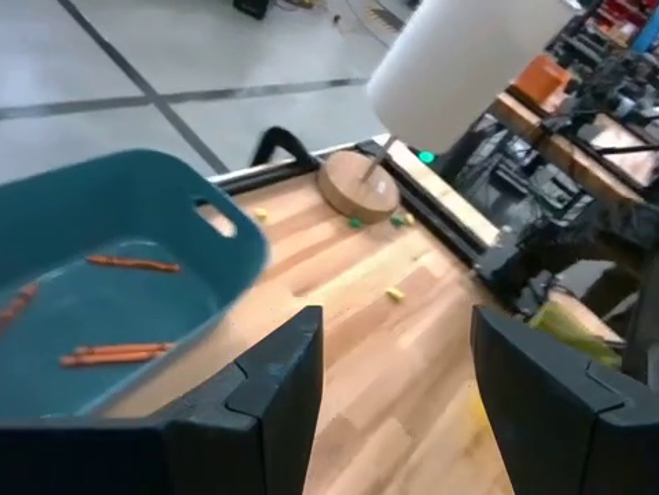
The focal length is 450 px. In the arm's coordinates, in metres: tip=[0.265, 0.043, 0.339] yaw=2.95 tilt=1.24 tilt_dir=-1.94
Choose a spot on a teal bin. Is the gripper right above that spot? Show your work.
Teal bin: pixel (11, 235)
Spot straight below the gripper: below the image
Gap right in the image ≈ -0.212 m
Gap up in the image ≈ 0.228 m
Image right, in the arm's axes = (cos(yaw), sin(yaw)) = (cos(2.95), sin(2.95)) = (-0.982, 0.190)
Image up, in the arm's axes = (-sin(yaw), cos(yaw)) = (-0.190, -0.982)
Move = gap right · image right + gap up · image up = -0.212 · (-0.982, 0.190) + 0.228 · (-0.190, -0.982) = (0.165, -0.264) m
Target = tip + move = (0.265, 0.043) + (0.165, -0.264) = (0.430, -0.221) m
Distance to move = √(0.165² + (-0.264)²) = 0.311 m
Lined up (within 0.02 m)? 0.311 ≥ 0.02, so no
